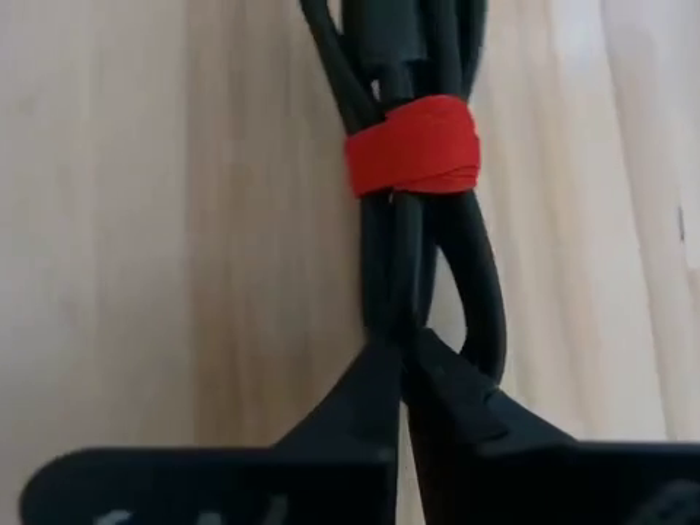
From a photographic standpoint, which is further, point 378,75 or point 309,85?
point 309,85

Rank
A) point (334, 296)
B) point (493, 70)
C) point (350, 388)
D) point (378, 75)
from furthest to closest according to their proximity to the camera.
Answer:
1. point (493, 70)
2. point (334, 296)
3. point (378, 75)
4. point (350, 388)

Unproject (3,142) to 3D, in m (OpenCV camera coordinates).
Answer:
(-0.074, -0.026, 0.101)

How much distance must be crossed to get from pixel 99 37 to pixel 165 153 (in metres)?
0.030

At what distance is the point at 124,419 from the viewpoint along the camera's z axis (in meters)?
0.103

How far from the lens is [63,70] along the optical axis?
10.6 cm

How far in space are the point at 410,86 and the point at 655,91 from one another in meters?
0.123

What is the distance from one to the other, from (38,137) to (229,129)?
0.135 ft

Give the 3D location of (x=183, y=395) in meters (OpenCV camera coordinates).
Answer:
(-0.038, 0.030, 0.107)

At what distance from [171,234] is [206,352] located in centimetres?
2.9

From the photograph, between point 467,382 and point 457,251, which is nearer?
point 467,382

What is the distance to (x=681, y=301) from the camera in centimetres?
16.1

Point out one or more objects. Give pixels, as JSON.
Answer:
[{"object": "red band", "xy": [413, 146]}]

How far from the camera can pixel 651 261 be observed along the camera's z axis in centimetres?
15.8

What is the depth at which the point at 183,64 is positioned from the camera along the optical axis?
11.5 centimetres

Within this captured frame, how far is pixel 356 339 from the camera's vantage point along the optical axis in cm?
12.2

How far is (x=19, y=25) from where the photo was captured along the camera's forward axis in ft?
0.343

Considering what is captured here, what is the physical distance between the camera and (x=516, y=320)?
138 mm
